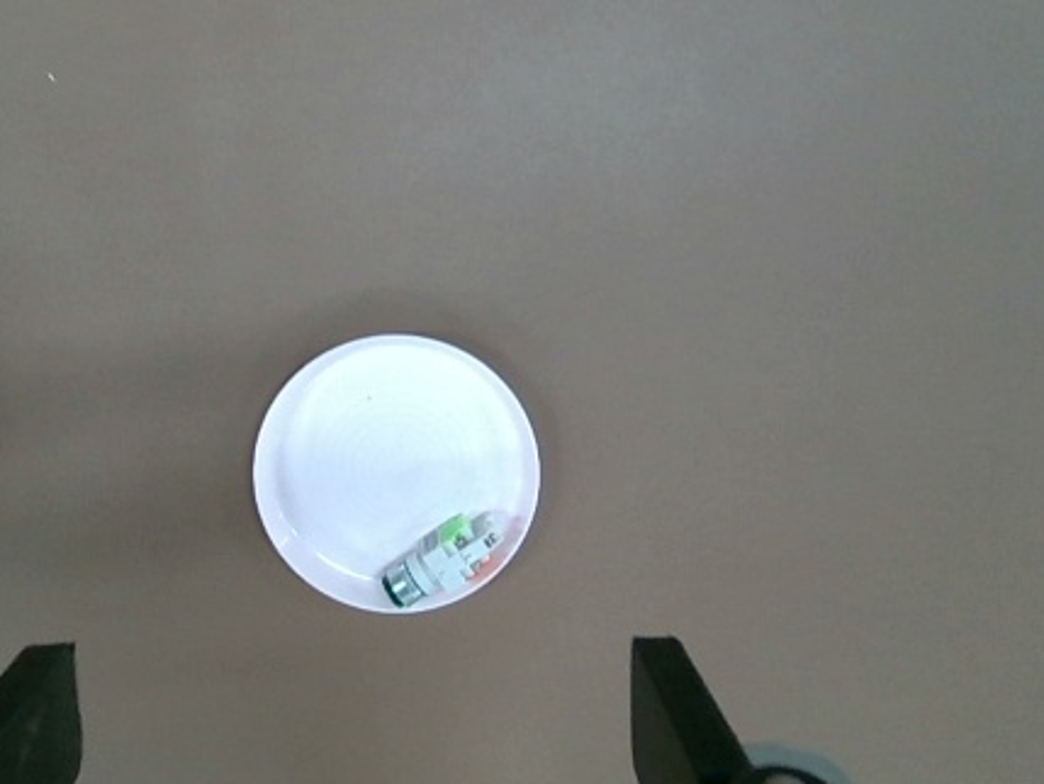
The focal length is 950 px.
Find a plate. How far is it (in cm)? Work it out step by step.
Location: (393, 434)
Opposite edges: (254, 474), (539, 474)
Apparent size = 539 - 254 = 285 px
Actual size: about 18.5 cm
Depth = focal length * actual size / apparent size = 950 * 18.5 / 285 = 61.7 cm
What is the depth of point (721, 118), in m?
0.595
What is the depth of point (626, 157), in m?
0.598
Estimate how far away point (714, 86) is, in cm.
59.2
